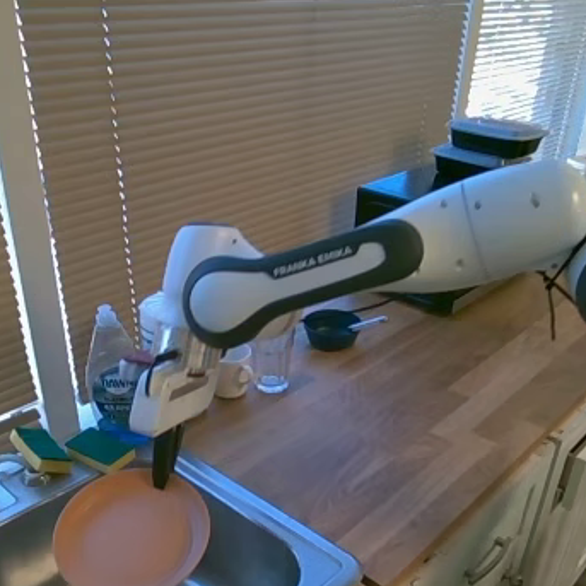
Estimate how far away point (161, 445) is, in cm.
90.7
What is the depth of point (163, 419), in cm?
83.3
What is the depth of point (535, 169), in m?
0.679
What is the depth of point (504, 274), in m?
0.712
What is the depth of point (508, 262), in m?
0.693
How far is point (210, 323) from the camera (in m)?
0.733
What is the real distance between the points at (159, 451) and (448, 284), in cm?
42.3
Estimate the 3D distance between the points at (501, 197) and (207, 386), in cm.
45.6
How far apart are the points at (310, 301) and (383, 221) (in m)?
0.111
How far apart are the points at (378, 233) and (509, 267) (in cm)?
14.1
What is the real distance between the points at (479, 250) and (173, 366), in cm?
38.1
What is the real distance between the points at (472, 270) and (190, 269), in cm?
32.2
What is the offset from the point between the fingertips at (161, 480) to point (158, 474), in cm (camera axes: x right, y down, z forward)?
-0.4, -1.1, -1.0
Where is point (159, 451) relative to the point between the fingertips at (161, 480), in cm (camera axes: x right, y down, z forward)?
0.0, -4.2, -2.3
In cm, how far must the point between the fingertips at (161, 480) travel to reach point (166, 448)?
5.6
